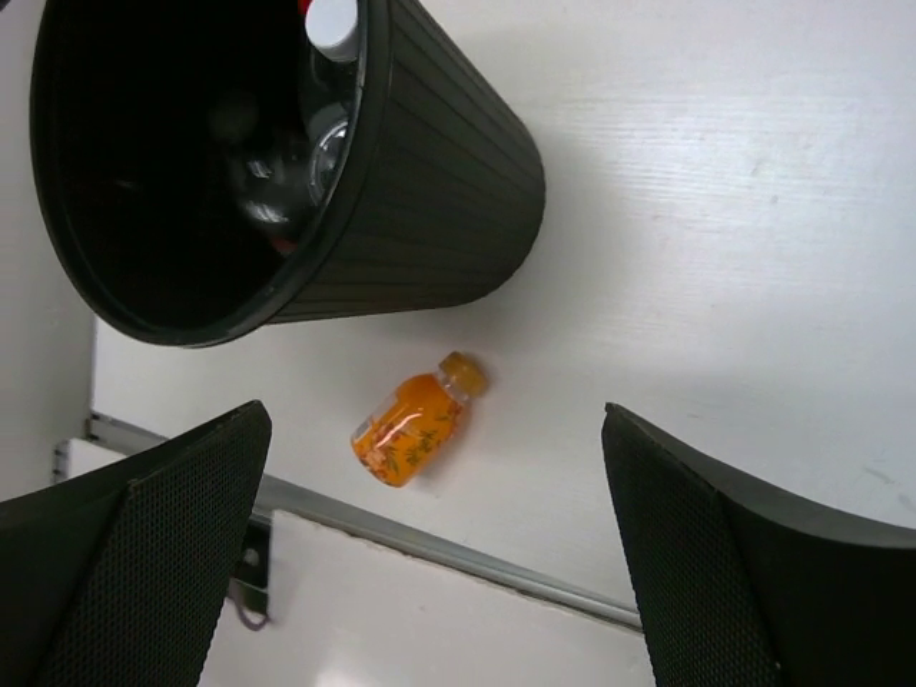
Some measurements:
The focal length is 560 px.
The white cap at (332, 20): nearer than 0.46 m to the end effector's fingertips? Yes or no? yes
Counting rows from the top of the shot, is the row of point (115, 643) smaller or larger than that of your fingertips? larger
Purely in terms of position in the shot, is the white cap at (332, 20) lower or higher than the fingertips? higher
